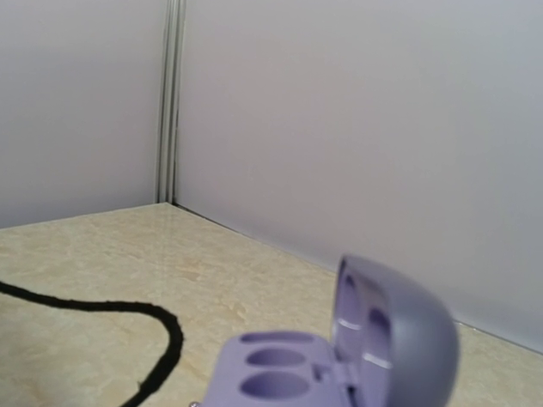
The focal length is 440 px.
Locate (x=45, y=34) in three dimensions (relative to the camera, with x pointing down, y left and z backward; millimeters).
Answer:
(-313, 419, -727)

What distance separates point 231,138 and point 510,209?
1.757 ft

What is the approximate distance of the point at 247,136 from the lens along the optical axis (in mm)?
841

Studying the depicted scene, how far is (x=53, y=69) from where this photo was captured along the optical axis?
0.760m

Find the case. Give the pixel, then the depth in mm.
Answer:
[283, 379], 83 mm

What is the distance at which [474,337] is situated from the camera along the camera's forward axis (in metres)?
0.526

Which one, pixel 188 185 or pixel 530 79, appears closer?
pixel 530 79

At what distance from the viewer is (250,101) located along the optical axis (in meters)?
0.823

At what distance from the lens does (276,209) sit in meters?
0.814

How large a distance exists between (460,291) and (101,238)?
58.1 cm

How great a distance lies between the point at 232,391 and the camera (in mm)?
75

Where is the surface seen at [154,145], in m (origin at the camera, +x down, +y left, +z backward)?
(-0.133, 0.269, -0.984)

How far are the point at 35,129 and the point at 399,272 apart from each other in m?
0.697

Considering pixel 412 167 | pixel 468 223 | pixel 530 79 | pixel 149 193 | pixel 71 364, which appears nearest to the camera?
pixel 71 364

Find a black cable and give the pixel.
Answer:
[175, 340]

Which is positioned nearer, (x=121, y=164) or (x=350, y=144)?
(x=350, y=144)

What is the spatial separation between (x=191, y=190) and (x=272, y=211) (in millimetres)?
249

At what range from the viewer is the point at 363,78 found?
2.165 feet

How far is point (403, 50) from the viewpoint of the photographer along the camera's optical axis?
0.608 meters
